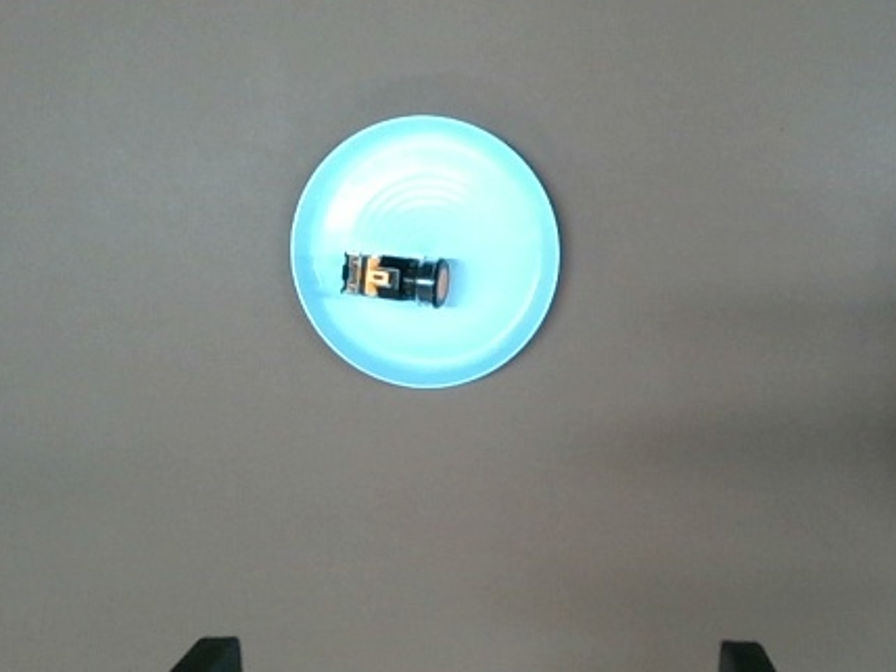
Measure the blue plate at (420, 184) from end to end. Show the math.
Real size ≈ 18.9 cm
Endpoints: (328, 155), (523, 350)
Size in pixels = √((523 − 328)² + (350 − 155)²) = 276 px
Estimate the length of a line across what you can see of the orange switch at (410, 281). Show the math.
Real size ≈ 7.2 cm
Endpoints: (342, 276), (449, 284)
Size in pixels = √((449 − 342)² + (284 − 276)²) = 107 px
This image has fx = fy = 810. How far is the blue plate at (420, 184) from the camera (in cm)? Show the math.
Distance from the camera = focal length × real size / size in pixels = 810 × 18.9 / 276 = 55.5 cm
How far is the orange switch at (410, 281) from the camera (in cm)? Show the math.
Distance from the camera = focal length × real size / size in pixels = 810 × 7.2 / 107 = 54.5 cm
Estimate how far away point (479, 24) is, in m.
0.55
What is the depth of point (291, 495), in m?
0.61
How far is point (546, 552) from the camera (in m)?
0.61
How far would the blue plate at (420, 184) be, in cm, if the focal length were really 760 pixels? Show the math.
Distance from the camera = focal length × real size / size in pixels = 760 × 18.9 / 276 = 52.0 cm
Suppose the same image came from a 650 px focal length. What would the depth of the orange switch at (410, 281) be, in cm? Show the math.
Distance from the camera = focal length × real size / size in pixels = 650 × 7.2 / 107 = 43.7 cm
